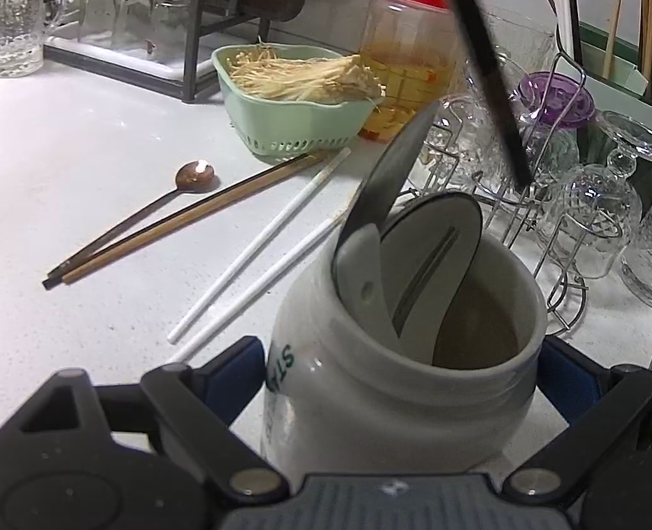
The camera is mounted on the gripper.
### Estimate the distance from the camera to point (x=75, y=208).
Options: 3.6in | 6.6in | 12.3in
12.3in

### Point (x=237, y=116) or point (x=512, y=389), farther from camera?
Options: point (x=237, y=116) | point (x=512, y=389)
point (x=237, y=116)

### Is point (x=63, y=366) further back in the scene than point (x=526, y=307)?
Options: No | Yes
Yes

